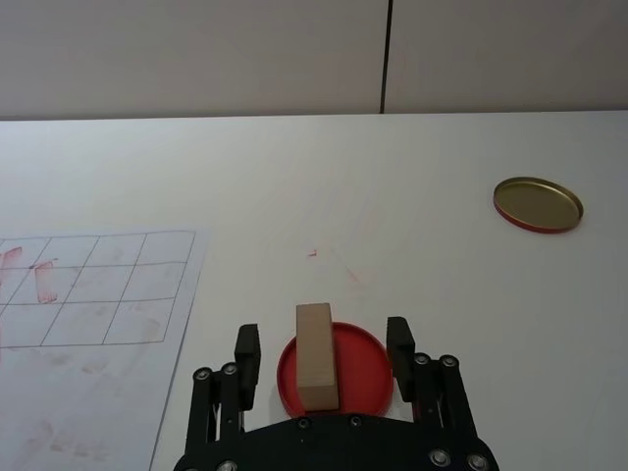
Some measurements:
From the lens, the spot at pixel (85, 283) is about 0.284 metres away.
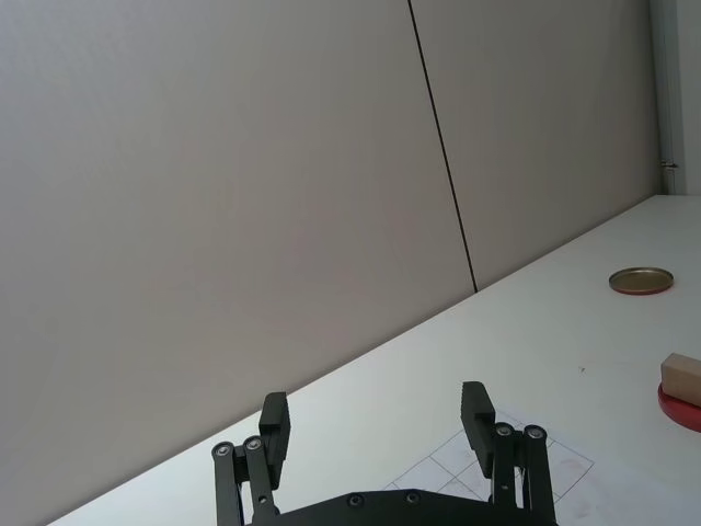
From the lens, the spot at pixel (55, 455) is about 0.395 metres away.
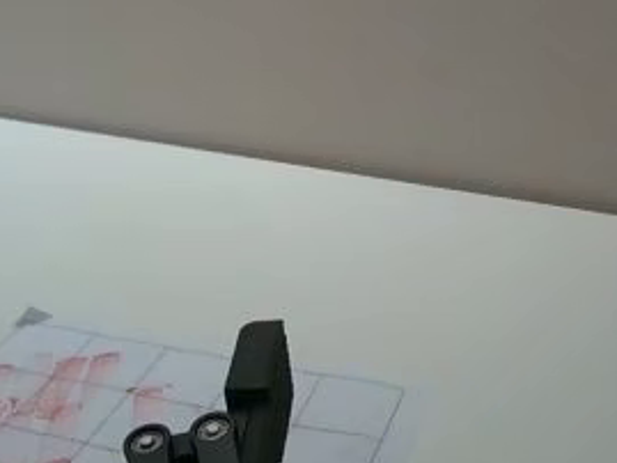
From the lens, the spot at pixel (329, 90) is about 0.579 metres away.
